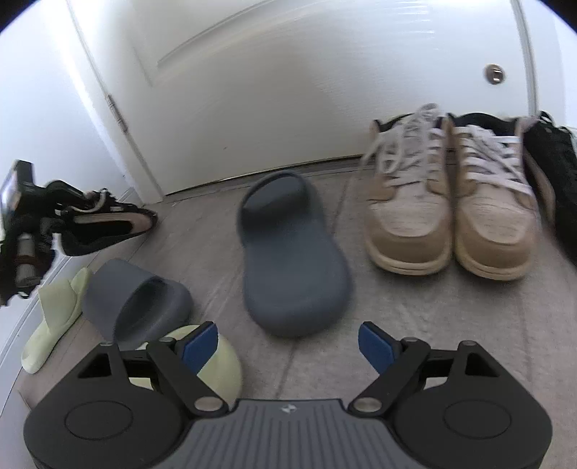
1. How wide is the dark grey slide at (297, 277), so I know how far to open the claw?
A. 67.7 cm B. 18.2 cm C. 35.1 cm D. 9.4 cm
D
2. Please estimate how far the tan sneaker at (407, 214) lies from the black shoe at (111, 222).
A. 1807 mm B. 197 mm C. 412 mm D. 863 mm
C
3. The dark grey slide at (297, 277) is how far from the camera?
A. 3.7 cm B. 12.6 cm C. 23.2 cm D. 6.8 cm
C
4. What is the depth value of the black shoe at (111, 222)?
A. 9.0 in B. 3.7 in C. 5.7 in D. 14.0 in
D
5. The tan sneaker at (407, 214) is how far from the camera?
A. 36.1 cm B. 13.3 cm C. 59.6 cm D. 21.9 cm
D
